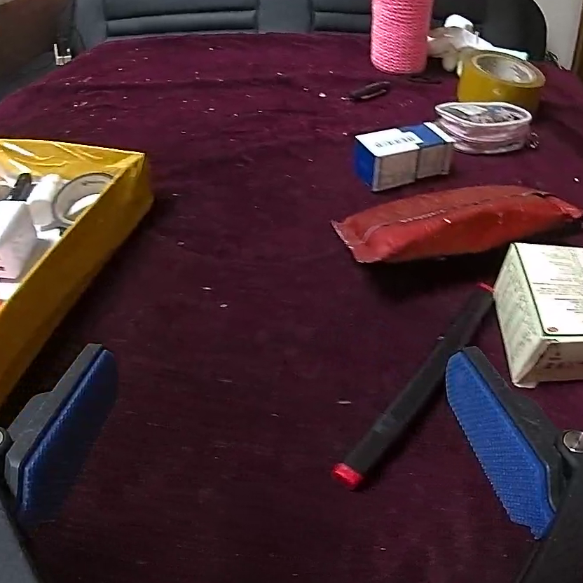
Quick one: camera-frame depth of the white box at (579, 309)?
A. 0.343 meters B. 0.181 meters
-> B
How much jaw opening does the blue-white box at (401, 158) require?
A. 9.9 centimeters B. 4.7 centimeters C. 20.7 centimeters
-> B
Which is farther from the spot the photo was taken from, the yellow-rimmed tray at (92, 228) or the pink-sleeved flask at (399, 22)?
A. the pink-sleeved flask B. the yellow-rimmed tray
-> A
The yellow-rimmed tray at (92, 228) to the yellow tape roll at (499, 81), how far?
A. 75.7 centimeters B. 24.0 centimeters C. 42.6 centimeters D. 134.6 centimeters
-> C
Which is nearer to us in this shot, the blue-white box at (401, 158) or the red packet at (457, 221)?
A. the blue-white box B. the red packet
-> B
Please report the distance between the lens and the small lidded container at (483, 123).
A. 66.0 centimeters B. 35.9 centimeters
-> B
